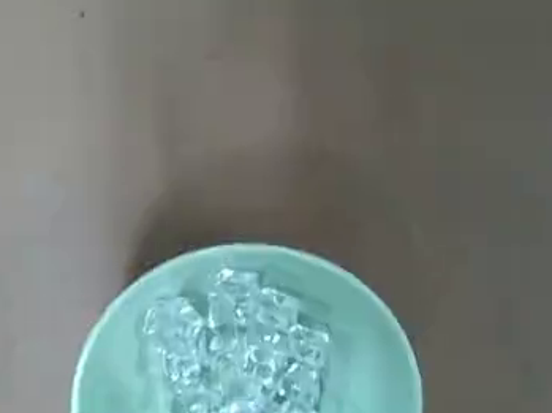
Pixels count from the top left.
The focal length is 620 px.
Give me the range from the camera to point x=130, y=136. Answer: 26.3 centimeters
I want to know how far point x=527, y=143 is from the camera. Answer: 27.9 centimeters
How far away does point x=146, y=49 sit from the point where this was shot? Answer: 26.1 centimeters
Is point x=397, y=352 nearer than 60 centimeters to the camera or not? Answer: yes
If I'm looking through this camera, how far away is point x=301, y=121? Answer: 26.9 centimeters
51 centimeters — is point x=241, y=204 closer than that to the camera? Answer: yes
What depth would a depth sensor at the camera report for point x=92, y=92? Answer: 26.0 centimeters
